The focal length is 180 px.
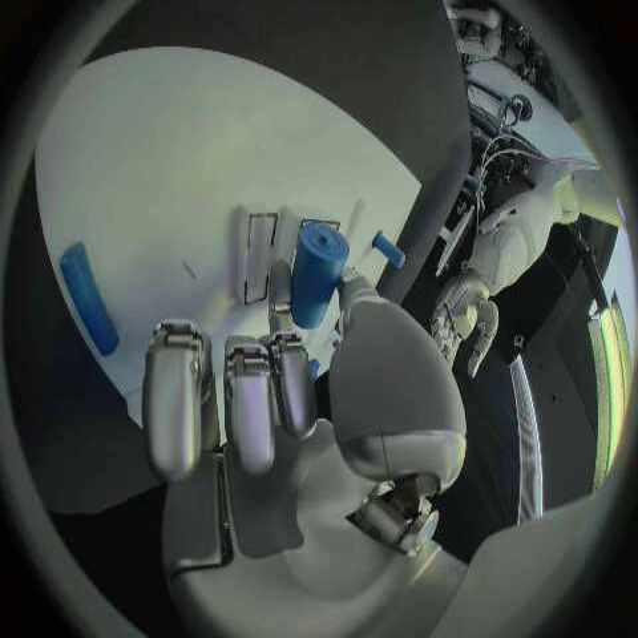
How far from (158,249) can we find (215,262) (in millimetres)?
36

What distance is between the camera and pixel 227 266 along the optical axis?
0.359ft

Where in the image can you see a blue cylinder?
(318, 273)

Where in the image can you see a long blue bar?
[88, 299]

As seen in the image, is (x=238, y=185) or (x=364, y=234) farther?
(x=364, y=234)

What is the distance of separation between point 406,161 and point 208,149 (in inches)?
8.20

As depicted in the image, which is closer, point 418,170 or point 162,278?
point 162,278

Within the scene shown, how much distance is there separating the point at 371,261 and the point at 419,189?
0.132 meters

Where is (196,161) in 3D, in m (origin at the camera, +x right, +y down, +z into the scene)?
(-0.056, -0.061, 0.063)

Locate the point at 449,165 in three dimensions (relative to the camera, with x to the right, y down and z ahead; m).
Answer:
(0.290, -0.262, 0.261)

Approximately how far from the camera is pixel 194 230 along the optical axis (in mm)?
82

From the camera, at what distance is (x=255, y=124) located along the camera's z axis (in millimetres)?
69

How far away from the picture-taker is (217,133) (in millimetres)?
61

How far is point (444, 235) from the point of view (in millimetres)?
1205

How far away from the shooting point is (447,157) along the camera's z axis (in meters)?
0.234

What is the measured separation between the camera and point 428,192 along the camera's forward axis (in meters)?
0.259

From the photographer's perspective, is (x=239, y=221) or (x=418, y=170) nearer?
(x=239, y=221)

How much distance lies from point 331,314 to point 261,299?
0.134m

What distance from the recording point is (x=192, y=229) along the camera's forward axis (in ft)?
0.263
